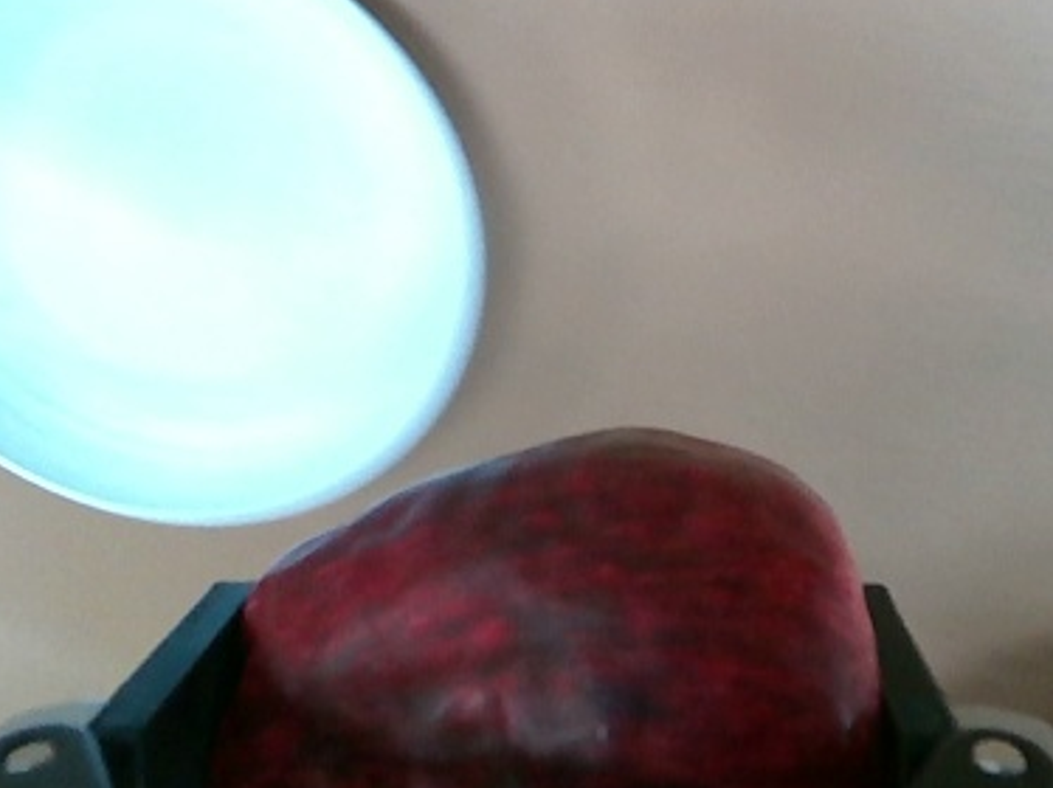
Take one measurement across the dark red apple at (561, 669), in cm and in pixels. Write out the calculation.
Actual span: about 7.6 cm
Edge pixels: (246, 669), (877, 669)
Span in pixels = 877 - 246 = 631 px
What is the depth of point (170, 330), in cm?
36.0
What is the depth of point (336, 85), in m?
0.33
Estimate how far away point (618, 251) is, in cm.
35.2
